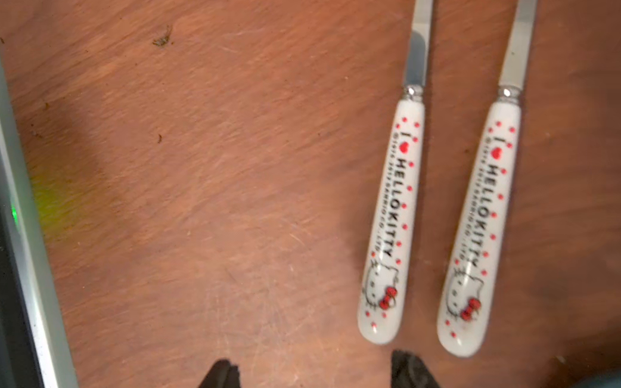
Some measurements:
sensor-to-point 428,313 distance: 14.9 centimetres
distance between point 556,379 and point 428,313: 4.5 centimetres
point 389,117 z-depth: 14.8 centimetres
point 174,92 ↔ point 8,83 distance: 8.6 centimetres
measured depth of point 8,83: 18.8 centimetres
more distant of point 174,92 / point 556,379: Point 174,92
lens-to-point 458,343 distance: 13.6 centimetres
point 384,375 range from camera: 15.3 centimetres
